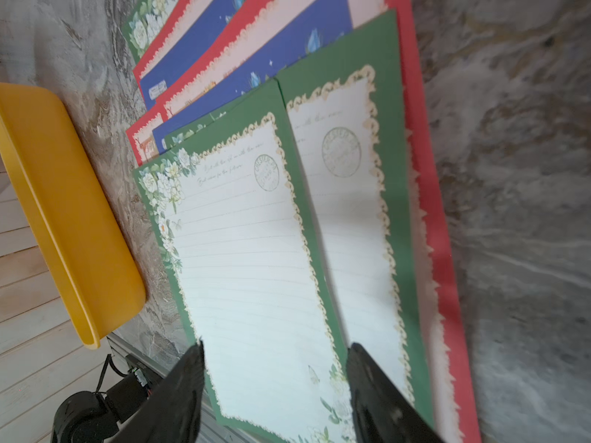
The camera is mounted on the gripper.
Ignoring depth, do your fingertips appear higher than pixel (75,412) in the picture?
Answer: yes
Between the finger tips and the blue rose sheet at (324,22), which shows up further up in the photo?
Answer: the blue rose sheet at (324,22)
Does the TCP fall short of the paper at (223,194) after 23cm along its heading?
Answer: no
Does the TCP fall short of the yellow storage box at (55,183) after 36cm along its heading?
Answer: no
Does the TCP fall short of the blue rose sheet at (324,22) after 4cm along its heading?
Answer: yes
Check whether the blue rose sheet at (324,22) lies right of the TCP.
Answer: yes
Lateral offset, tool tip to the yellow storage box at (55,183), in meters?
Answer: left: 0.261m
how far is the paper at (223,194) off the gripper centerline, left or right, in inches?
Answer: left: 1.5in
